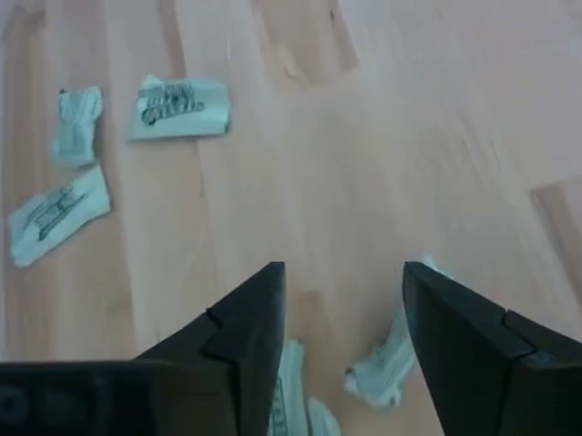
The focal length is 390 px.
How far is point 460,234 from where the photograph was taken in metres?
0.148

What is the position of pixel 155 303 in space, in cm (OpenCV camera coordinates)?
(-6.1, 3.9, 18.3)

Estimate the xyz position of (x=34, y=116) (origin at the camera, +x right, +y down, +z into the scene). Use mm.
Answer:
(-151, -60, 241)

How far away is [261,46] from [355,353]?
153 millimetres

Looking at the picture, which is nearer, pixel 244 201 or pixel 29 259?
pixel 244 201

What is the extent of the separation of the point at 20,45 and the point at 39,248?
0.147 metres

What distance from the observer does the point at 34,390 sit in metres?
0.035

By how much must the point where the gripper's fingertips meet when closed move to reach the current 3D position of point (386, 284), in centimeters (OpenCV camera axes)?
(2.0, 0.8, 4.4)

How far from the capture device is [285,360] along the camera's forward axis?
15.3 cm

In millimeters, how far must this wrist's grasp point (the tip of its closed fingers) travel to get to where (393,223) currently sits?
57

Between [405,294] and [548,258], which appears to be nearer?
[405,294]

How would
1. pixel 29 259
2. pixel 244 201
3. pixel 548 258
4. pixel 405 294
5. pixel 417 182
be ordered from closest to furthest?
pixel 405 294
pixel 548 258
pixel 417 182
pixel 244 201
pixel 29 259

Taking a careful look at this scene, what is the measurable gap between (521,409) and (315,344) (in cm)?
10.4

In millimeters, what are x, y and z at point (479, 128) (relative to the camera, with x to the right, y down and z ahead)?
(77, -36, 155)

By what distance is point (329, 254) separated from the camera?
16.2 centimetres

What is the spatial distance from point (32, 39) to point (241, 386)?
11.46 inches

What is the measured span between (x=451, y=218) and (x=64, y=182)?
0.197 m

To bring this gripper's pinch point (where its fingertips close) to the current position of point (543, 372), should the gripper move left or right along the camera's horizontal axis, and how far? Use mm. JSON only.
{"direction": "right", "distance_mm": 18}

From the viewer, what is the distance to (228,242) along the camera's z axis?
178 mm

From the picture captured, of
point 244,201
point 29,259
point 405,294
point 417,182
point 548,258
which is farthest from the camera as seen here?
point 29,259

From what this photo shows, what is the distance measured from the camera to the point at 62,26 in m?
0.255

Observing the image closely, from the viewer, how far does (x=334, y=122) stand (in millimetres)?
177

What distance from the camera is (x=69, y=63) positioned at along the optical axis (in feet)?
0.799

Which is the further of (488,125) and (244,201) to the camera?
(244,201)

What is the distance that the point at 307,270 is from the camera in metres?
0.164

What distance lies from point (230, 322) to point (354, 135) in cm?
12.1

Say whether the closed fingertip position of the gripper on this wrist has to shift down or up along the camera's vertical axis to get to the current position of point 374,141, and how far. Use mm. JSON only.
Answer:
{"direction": "up", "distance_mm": 51}
